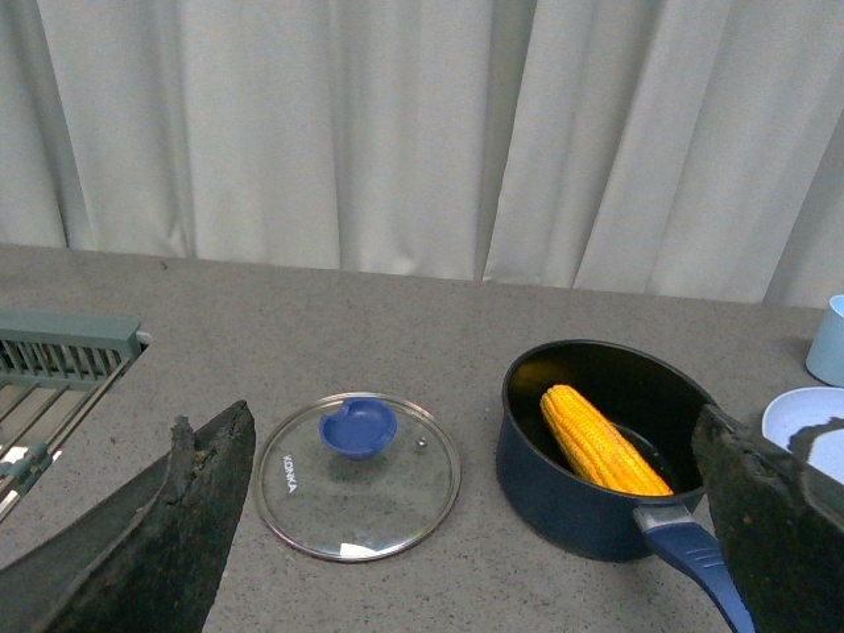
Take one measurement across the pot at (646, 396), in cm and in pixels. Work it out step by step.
Physical span: about 15.9 cm
Edge pixels: (601, 559), (689, 379)
Span in the image = sqrt((689 - 601)^2 + (559 - 379)^2) = 200 px
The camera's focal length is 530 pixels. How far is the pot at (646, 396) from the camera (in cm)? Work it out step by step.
Depth = focal length * physical span / span in the image = 530 * 15.9 / 200 = 42.1 cm
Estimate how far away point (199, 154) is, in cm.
66.0
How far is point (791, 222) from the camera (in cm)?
65.9
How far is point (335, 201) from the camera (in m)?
0.68
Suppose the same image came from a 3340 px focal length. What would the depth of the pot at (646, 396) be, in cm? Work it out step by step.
Depth = focal length * physical span / span in the image = 3340 * 15.9 / 200 = 265.5 cm
